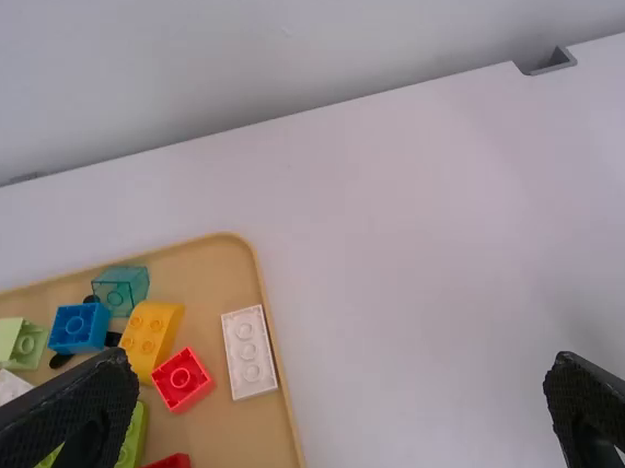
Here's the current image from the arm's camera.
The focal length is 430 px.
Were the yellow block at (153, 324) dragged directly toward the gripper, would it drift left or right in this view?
Right.
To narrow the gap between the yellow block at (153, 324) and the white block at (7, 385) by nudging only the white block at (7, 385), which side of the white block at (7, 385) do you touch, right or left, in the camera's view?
Left.
